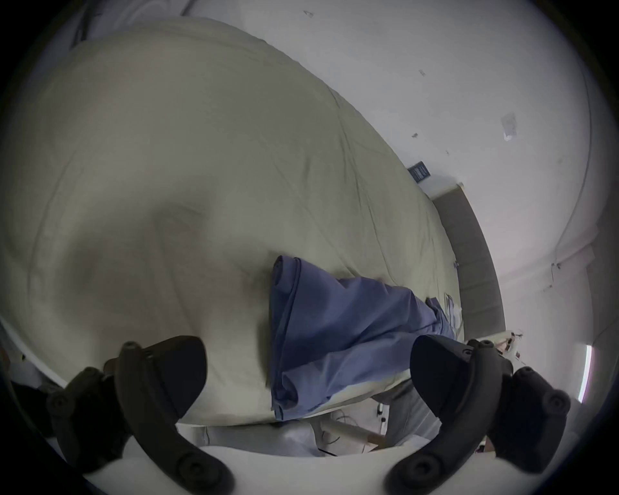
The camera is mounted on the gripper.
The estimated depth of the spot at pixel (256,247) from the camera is 0.145 m.
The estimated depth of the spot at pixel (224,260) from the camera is 0.123 m.
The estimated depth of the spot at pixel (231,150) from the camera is 0.159 m.
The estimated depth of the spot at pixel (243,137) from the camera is 0.175 m.
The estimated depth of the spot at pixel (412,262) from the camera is 0.404 m.
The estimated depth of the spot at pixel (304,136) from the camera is 0.262 m.
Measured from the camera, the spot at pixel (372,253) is 0.272 m away.
